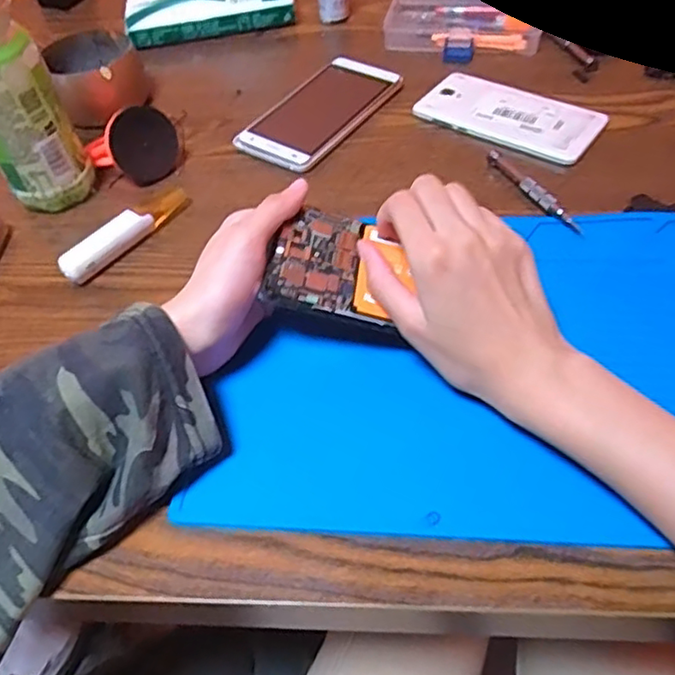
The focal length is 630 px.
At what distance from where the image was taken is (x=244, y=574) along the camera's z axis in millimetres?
296

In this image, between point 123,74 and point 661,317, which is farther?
point 123,74

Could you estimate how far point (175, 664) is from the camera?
0.526 metres

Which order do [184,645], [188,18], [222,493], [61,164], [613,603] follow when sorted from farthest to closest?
[188,18] → [184,645] → [61,164] → [222,493] → [613,603]

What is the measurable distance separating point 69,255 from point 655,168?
0.423 metres

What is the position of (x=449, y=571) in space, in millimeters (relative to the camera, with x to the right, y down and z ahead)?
(52, 108, 289)

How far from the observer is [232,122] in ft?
1.804

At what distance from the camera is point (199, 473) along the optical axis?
1.076 ft

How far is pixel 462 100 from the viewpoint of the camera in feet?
1.716

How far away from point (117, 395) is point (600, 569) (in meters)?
0.240

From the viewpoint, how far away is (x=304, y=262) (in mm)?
355

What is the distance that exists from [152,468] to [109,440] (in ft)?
0.087

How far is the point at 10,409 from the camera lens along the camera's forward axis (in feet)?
0.990

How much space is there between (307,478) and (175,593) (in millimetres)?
84

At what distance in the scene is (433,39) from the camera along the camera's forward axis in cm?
59.8

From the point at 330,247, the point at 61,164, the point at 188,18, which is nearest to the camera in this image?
the point at 330,247

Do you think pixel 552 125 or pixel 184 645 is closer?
pixel 552 125

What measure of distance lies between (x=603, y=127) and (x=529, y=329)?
0.266 m

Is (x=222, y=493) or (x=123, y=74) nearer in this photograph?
(x=222, y=493)

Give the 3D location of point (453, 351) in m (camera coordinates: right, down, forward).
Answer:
(0.060, 0.007, 0.323)

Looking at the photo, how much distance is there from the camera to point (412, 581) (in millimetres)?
288

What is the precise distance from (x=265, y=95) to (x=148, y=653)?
1.640 feet

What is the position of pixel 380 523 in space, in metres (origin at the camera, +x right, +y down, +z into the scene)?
(0.021, 0.092, 0.307)
